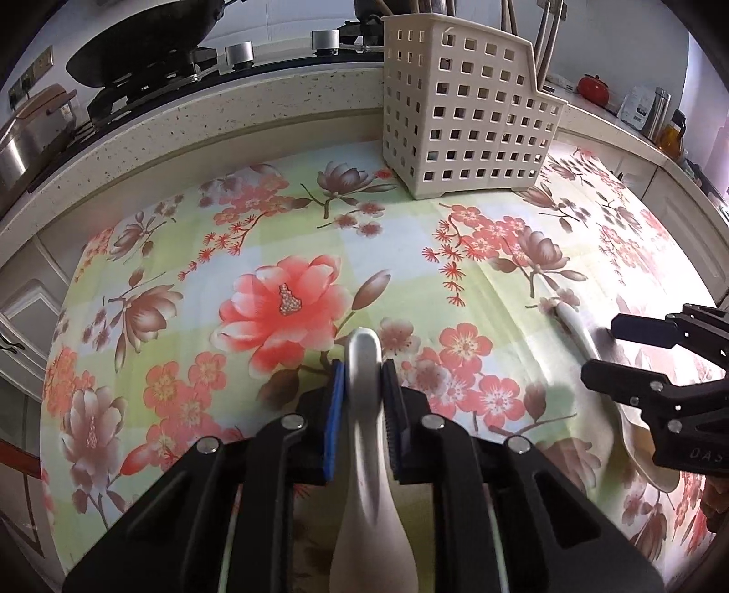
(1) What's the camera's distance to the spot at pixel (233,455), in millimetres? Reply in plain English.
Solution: The camera is 66 millimeters from the spot at pixel (233,455).
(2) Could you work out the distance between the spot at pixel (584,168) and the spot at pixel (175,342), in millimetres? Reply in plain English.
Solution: Close to 550 millimeters.
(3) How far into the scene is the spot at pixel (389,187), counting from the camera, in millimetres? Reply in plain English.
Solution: Maybe 225 millimeters.
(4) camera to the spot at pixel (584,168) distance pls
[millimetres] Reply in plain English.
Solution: Estimated at 309 millimeters.
